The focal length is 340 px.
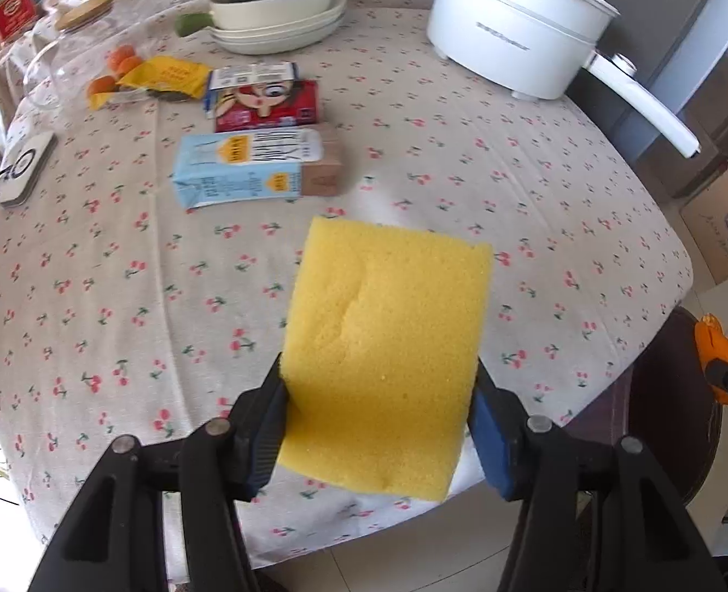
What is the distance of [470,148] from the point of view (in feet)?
0.897

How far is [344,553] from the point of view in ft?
1.315

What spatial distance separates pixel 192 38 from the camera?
0.306 metres

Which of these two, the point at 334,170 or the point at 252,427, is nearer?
the point at 252,427

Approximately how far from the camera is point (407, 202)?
0.235 meters

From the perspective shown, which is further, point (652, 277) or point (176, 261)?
point (652, 277)

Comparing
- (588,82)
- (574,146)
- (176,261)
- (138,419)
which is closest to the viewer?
(138,419)

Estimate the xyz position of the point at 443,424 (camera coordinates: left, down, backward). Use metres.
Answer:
(-0.024, 0.039, -0.094)

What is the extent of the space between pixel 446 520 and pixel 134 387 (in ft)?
1.570

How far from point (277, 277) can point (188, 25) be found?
32.3cm

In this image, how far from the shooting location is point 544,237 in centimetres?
24.3

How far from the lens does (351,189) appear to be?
245 mm

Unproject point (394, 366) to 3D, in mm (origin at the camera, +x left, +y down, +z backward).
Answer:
(-9, 21, -97)

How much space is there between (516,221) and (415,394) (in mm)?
203

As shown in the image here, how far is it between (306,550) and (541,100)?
55.0 cm

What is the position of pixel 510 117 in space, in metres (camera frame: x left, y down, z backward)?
(-0.162, -0.197, -0.311)

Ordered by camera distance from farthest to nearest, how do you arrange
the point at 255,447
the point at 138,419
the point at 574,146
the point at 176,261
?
the point at 574,146
the point at 176,261
the point at 138,419
the point at 255,447

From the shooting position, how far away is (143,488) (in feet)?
0.192

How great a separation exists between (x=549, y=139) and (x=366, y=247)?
33.4 cm

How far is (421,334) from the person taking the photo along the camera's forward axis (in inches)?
3.86

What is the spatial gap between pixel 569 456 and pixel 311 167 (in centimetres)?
21.0

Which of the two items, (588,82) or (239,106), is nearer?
(239,106)

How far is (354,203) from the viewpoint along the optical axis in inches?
9.52
